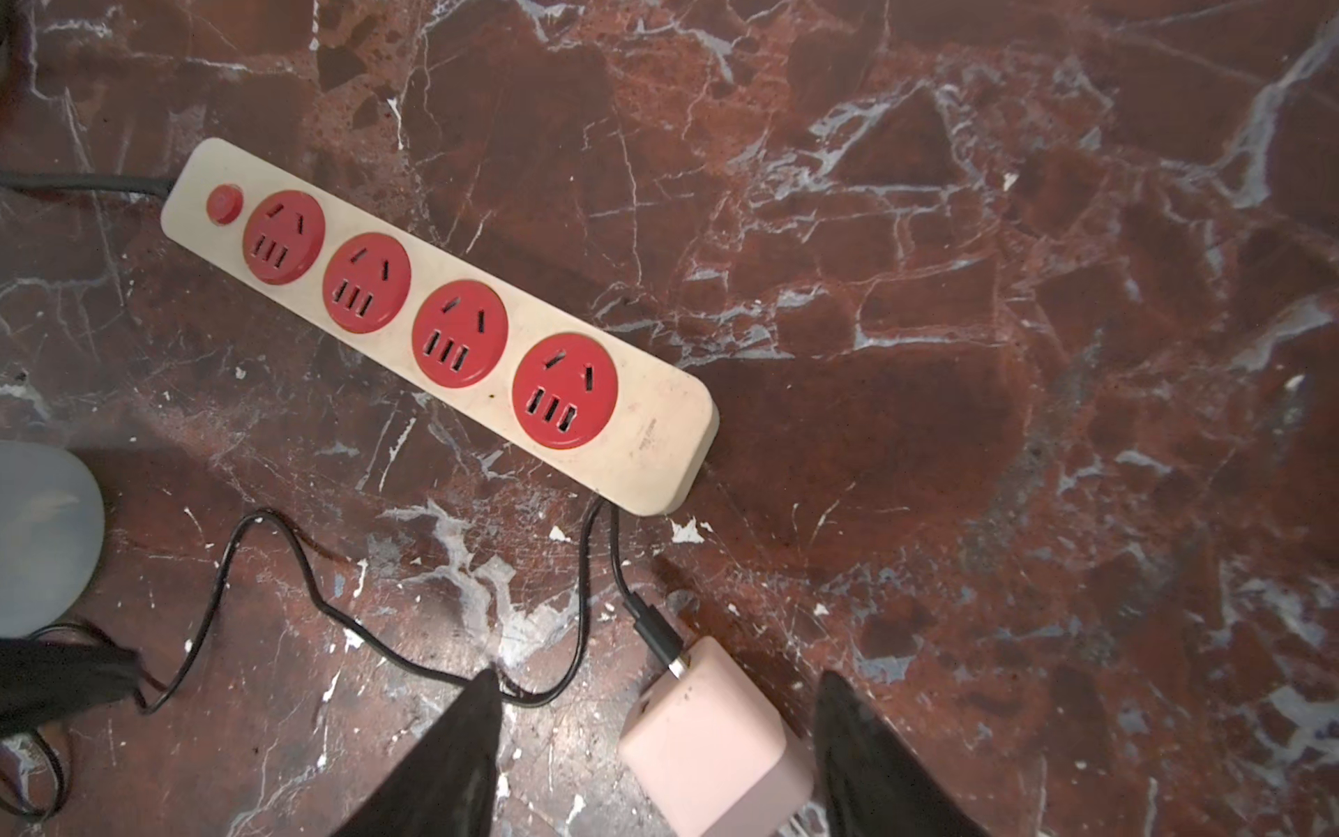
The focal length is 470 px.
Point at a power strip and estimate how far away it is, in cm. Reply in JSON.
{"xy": [616, 416], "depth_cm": 15.5}
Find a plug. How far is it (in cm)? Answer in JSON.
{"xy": [713, 754], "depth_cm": 13.9}
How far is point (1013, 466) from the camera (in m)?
0.158
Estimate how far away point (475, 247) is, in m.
0.206
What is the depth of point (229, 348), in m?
0.223
